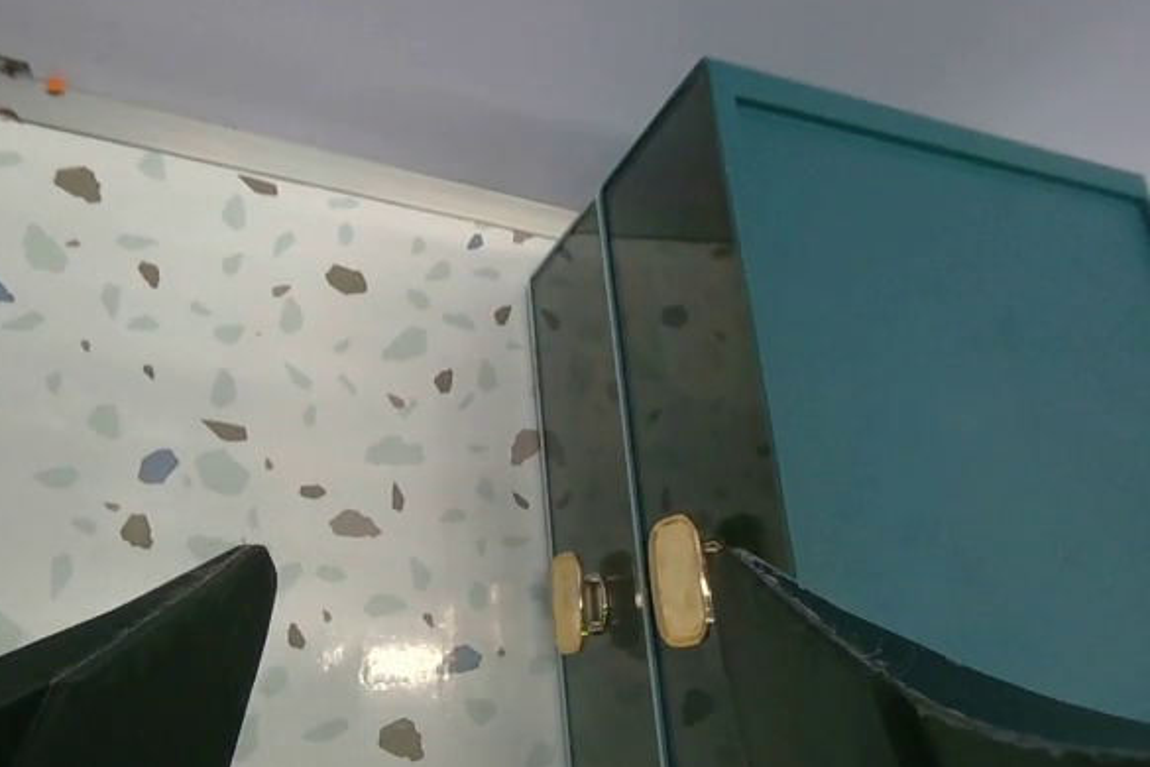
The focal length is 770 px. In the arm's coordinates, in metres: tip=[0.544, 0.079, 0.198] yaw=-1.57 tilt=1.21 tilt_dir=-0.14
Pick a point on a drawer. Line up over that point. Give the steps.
Drawer: at (573, 451)
Where the gripper would land: (350, 642)
Gap right in the image ≈ 0.083 m
Gap up in the image ≈ 0.081 m
Image right, in the arm's axes = (cos(yaw), sin(yaw)) = (cos(-1.57), sin(-1.57)) = (0.001, -1.000)
Image up, in the arm's axes = (-sin(yaw), cos(yaw)) = (1.000, 0.001)
Move = gap right · image right + gap up · image up = 0.083 · (0.001, -1.000) + 0.081 · (1.000, 0.001) = (0.081, -0.083) m
Target = tip + move = (0.544, 0.079) + (0.081, -0.083) = (0.625, -0.004) m
Length of the move = √(0.081² + (-0.083)²) = 0.116 m
Lined up already (within 0.02 m)? 0.116 ≥ 0.02, so no
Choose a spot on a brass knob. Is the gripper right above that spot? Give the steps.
Brass knob: at (681, 581)
Where the gripper would land: (350, 642)
Gap right in the image ≈ 0.085 m
Gap up in the image ≈ 0.013 m
Image right, in the arm's axes = (cos(yaw), sin(yaw)) = (cos(-1.57), sin(-1.57)) = (0.001, -1.000)
Image up, in the arm's axes = (-sin(yaw), cos(yaw)) = (1.000, 0.001)
Move = gap right · image right + gap up · image up = 0.085 · (0.001, -1.000) + 0.013 · (1.000, 0.001) = (0.013, -0.085) m
Target = tip + move = (0.544, 0.079) + (0.013, -0.085) = (0.557, -0.006) m
Length of the move = √(0.013² + (-0.085)²) = 0.086 m
Lined up (within 0.02 m)? 0.086 ≥ 0.02, so no
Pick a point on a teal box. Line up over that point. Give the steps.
Teal box: at (934, 392)
Where the gripper would land: (350, 642)
Gap right in the image ≈ 0.158 m
Gap up in the image ≈ 0.071 m
Image right, in the arm's axes = (cos(yaw), sin(yaw)) = (cos(-1.57), sin(-1.57)) = (0.001, -1.000)
Image up, in the arm's axes = (-sin(yaw), cos(yaw)) = (1.000, 0.001)
Move = gap right · image right + gap up · image up = 0.158 · (0.001, -1.000) + 0.071 · (1.000, 0.001) = (0.071, -0.158) m
Target = tip + move = (0.544, 0.079) + (0.071, -0.158) = (0.615, -0.079) m
Length of the move = √(0.071² + (-0.158)²) = 0.173 m
Lined up already (within 0.02 m)? 0.173 ≥ 0.02, so no
